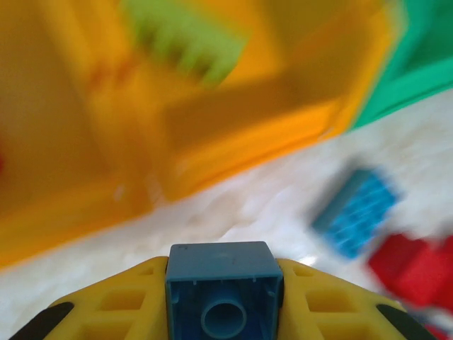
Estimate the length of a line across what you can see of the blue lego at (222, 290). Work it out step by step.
True span ≈ 3.2 cm
Opposite edges: (165, 290), (282, 290)
Span in the image = 282 - 165 = 117 px
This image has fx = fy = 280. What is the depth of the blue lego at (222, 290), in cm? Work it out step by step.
Depth = focal length · true span / span in the image = 280 · 3.2 / 117 = 7.7 cm
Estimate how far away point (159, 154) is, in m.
0.11
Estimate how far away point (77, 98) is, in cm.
15.6
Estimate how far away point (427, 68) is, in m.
0.17
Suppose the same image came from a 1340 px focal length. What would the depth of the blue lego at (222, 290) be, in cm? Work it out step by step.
Depth = focal length · true span / span in the image = 1340 · 3.2 / 117 = 36.6 cm
